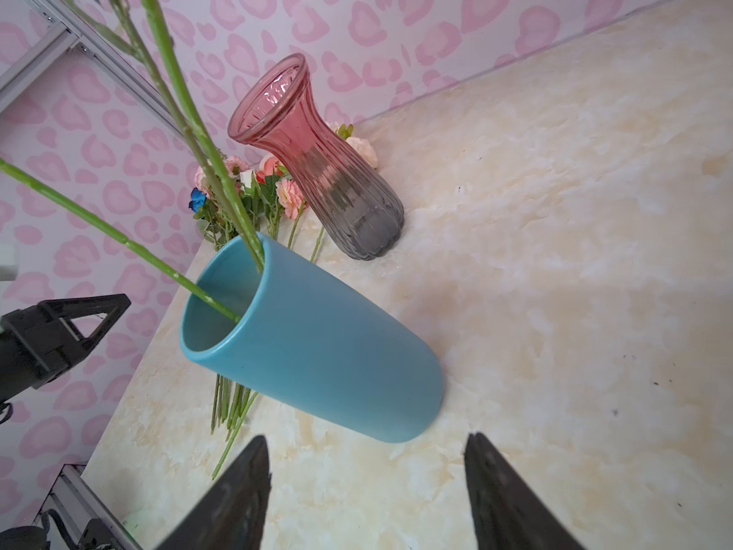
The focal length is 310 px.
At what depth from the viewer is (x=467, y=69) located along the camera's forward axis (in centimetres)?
51.7

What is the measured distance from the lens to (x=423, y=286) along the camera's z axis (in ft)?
1.179

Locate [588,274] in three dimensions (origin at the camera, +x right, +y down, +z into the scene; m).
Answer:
(0.197, 0.000, 0.274)

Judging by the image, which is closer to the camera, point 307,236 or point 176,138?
point 307,236

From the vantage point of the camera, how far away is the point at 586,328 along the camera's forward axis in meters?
0.256

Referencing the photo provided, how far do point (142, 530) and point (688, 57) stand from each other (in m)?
0.837

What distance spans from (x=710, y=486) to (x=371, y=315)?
226 millimetres

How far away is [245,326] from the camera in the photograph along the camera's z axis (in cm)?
14.2

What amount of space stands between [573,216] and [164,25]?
0.340m

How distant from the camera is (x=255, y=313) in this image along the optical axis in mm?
143

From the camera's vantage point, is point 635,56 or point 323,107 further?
point 323,107

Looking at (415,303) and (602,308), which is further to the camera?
(415,303)

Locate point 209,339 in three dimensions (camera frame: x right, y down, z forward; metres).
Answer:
(-0.091, 0.035, 0.178)

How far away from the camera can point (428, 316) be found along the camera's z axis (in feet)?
1.109

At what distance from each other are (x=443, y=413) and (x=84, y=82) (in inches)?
35.85

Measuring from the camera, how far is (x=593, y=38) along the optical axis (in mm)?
399

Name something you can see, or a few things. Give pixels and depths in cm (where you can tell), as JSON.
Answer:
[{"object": "blue vase", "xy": [332, 351], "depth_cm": 17.6}, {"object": "empty pink-and-grey ribbed glass vase", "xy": [336, 182]}]

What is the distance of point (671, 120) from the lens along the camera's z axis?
0.976 feet
